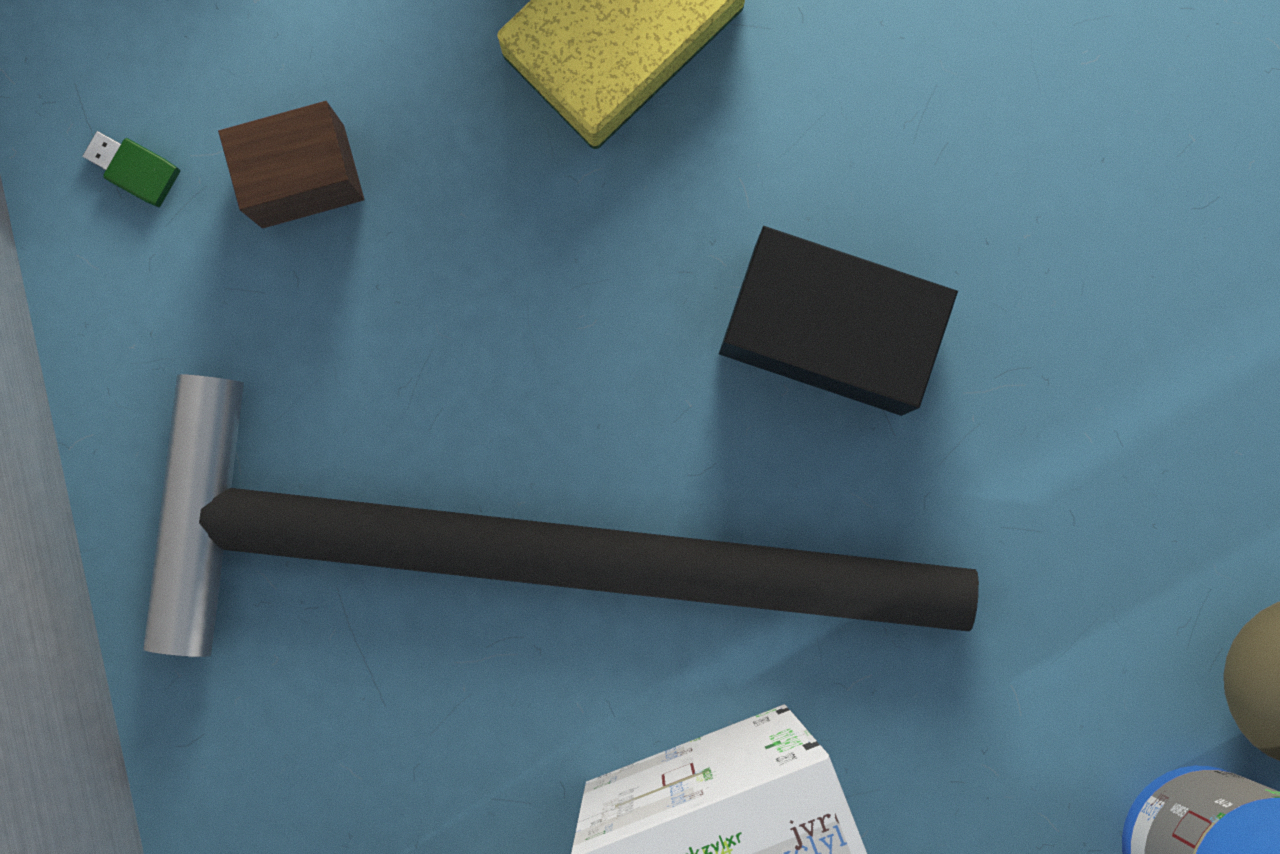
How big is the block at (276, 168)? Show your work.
True size ≈ 4.7 cm
Edges: (232, 181), (350, 149)
Apparent size = √((350 - 232)² + (181 - 149)²) = 122 px
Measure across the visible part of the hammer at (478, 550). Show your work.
True size ≈ 32.4 cm
Edges: (160, 512), (976, 611)
Apparent size = √((976 - 160)² + (611 - 512)²) = 822 px
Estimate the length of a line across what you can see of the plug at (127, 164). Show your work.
True size ≈ 3.8 cm
Edges: (90, 144), (170, 188)
Apparent size = √((170 - 90)² + (188 - 144)²) = 91 px
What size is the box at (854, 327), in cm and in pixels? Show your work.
True size ≈ 7.9 cm
Edges: (740, 289), (936, 355)
Apparent size = √((936 - 740)² + (355 - 289)²) = 207 px
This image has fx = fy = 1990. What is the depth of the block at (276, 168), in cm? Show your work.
Distance from the camera = focal length × true size / apparent size = 1990 × 4.7 / 122 = 76.7 cm
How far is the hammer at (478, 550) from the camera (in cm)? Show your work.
Distance from the camera = focal length × true size / apparent size = 1990 × 32.4 / 822 = 78.4 cm
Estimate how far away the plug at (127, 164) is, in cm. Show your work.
Distance from the camera = focal length × true size / apparent size = 1990 × 3.8 / 91 = 83.1 cm
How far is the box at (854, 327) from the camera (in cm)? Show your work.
Distance from the camera = focal length × true size / apparent size = 1990 × 7.9 / 207 = 75.9 cm
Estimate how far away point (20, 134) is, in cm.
81.8
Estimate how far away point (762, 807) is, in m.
0.620
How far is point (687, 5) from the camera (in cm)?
78.6
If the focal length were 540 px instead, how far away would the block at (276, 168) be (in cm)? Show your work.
Distance from the camera = focal length × true size / apparent size = 540 × 4.7 / 122 = 20.8 cm
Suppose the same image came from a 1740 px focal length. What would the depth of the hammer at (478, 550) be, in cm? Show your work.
Distance from the camera = focal length × true size / apparent size = 1740 × 32.4 / 822 = 68.6 cm
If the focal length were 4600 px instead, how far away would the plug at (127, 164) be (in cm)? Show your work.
Distance from the camera = focal length × true size / apparent size = 4600 × 3.8 / 91 = 192.1 cm
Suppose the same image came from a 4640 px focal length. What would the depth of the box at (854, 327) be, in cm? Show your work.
Distance from the camera = focal length × true size / apparent size = 4640 × 7.9 / 207 = 177.1 cm
